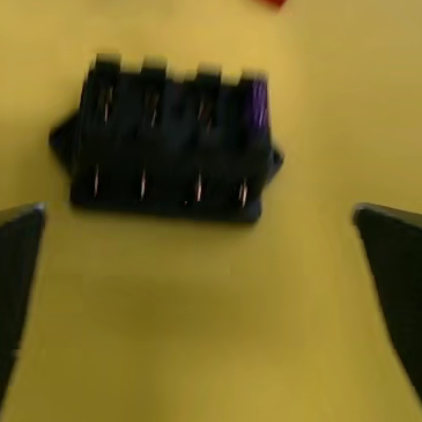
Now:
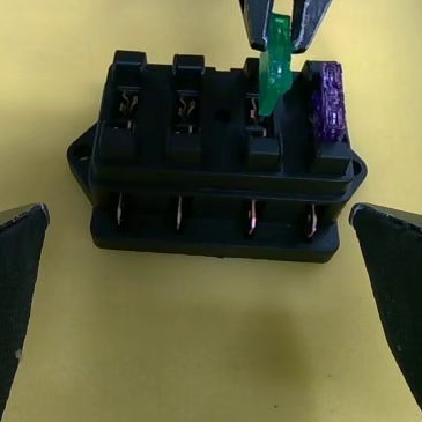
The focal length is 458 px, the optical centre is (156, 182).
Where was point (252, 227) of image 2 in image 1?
[198, 198]
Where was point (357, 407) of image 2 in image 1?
[272, 331]
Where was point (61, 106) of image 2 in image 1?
[40, 97]
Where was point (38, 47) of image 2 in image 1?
[18, 45]
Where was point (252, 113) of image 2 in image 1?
[201, 108]
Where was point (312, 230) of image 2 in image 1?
[243, 202]
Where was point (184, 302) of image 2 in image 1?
[143, 256]
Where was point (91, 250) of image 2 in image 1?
[69, 214]
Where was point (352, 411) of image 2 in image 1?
[268, 333]
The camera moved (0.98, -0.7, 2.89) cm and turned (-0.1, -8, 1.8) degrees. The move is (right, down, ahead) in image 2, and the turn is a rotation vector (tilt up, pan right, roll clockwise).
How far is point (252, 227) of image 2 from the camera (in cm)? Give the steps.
Match in image 1: (198, 198)
Lens distortion: small
Without the rotation = (198, 198) rotated by (0.1, 8, -1.8) degrees = (264, 195)
Shift in y = 195 - 227 = -32 px
Pixels from centre = 195 - 182 = 13 px
Depth = (focal length * move down - pixels from centre * move ahead) / shift = (458 * (-0.7) - 13 * 2.89) / (-32) = (-320.6 - 37.57) / (-32) = -358.17 / (-32) = 11.2 cm
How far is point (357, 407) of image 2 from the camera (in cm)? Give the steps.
Match in image 1: (272, 331)
Lens distortion: small
Without the rotation = (272, 331) rotated by (0.1, 8, -1.8) degrees = (348, 332)
Shift in y = 332 - 407 = -75 px
Pixels from centre = 332 - 182 = 150 px
Depth = (focal length * move down - pixels from centre * move ahead) / shift = (458 * (-0.7) - 150 * 2.89) / (-75) = (-320.6 - 433.5) / (-75) = -754.1 / (-75) = 10.1 cm
